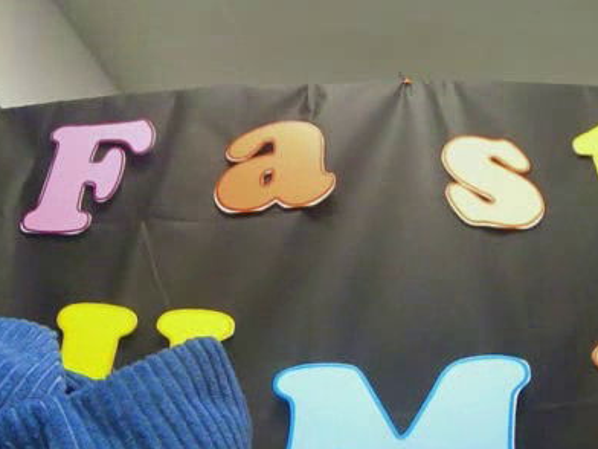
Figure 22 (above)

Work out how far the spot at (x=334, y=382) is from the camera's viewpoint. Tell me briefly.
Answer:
Roughly 62.2 centimetres from the viewpoint.
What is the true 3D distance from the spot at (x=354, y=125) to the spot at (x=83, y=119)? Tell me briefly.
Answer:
Somewhere around 67.0 centimetres.
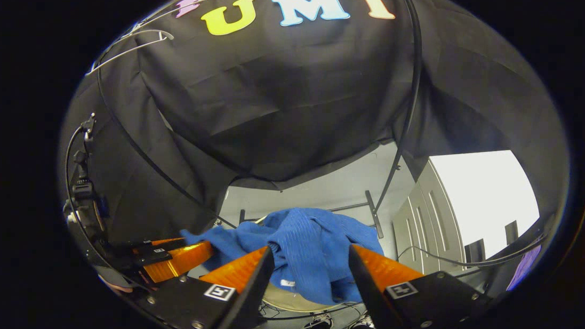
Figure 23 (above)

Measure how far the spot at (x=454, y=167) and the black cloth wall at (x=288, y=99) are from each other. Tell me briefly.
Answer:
~79.3 centimetres
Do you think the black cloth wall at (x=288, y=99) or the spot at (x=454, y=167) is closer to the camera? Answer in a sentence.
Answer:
The spot at (x=454, y=167) sits closer.
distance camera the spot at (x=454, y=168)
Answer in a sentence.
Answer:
It's about 33.7 centimetres away.
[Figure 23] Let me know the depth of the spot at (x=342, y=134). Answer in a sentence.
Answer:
I'd say 104.6 centimetres.
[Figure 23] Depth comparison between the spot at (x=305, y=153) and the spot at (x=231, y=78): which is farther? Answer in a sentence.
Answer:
It's the spot at (x=305, y=153).
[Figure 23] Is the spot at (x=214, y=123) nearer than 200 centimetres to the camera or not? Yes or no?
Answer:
yes
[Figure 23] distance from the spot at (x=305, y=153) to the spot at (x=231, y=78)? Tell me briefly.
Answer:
69.5 centimetres
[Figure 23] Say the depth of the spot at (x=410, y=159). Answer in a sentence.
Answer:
The spot at (x=410, y=159) sits about 98.2 centimetres away.
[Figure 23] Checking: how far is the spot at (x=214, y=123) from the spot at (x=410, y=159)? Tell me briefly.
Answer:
127.1 centimetres or so.
